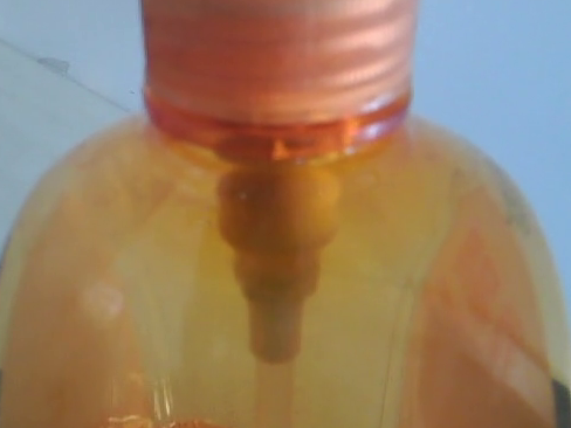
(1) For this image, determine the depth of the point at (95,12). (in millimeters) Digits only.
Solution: 339
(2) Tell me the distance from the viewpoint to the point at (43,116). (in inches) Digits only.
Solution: 14.0
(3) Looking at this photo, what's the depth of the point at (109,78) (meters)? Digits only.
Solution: 0.356
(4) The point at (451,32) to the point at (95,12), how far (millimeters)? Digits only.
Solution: 204
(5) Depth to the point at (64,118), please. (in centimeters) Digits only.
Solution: 36.5
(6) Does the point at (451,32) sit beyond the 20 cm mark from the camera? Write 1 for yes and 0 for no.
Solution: 1
